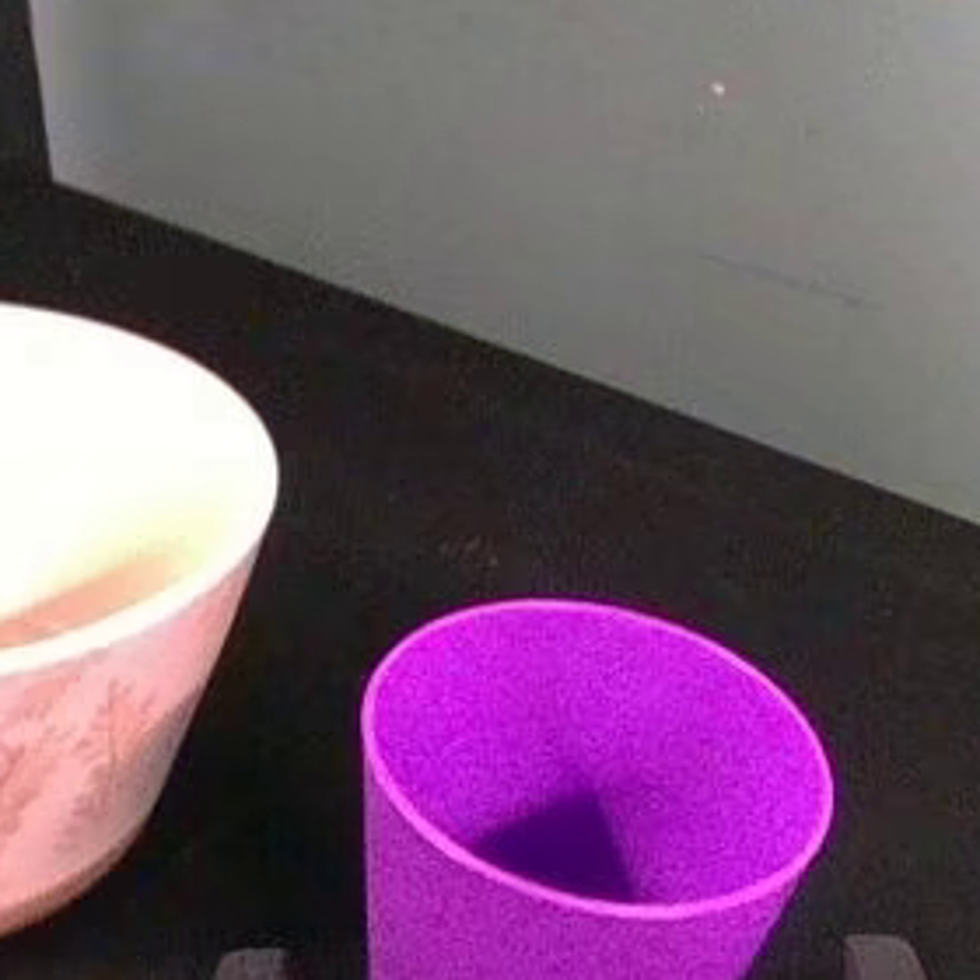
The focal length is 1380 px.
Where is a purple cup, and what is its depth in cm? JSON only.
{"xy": [593, 792], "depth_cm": 22.5}
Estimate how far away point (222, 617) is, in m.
0.24
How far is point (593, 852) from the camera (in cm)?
23.0
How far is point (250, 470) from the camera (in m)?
0.26
